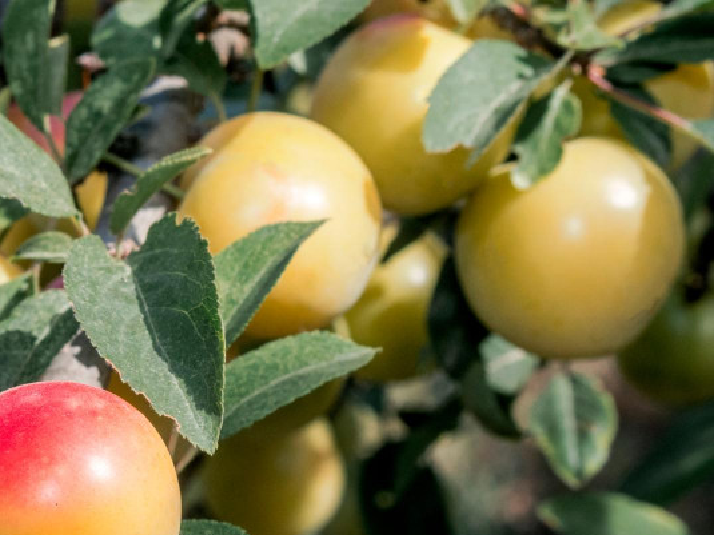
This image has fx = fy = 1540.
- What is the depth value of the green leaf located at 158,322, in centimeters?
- 25.5 cm
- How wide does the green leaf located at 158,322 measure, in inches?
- 0.8 in
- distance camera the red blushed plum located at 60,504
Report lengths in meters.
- 0.236 m
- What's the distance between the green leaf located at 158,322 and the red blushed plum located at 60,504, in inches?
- 1.4 in
